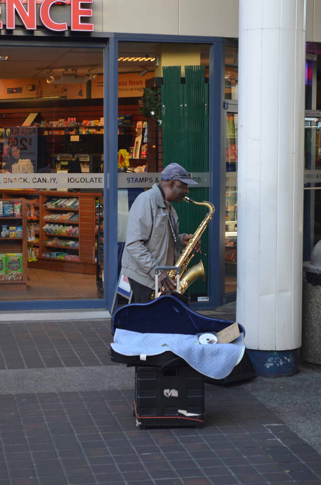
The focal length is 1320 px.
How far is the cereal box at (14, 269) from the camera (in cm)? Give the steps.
Endpoints: (14, 253), (14, 281)
Actual span ≈ 36.0 cm
Apparent span = 281 - 253 = 28 px
Depth = focal length × actual span / apparent span = 1320 × 36.0 / 28 = 1697.1 cm
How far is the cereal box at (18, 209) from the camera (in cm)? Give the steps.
Endpoints: (17, 201), (17, 217)
Actual span ≈ 19.0 cm
Apparent span = 217 - 201 = 16 px
Depth = focal length × actual span / apparent span = 1320 × 19.0 / 16 = 1567.5 cm
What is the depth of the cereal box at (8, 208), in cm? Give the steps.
Endpoints: (8, 200), (8, 216)
Actual span ≈ 19.7 cm
Apparent span = 216 - 200 = 16 px
Depth = focal length × actual span / apparent span = 1320 × 19.7 / 16 = 1625.2 cm
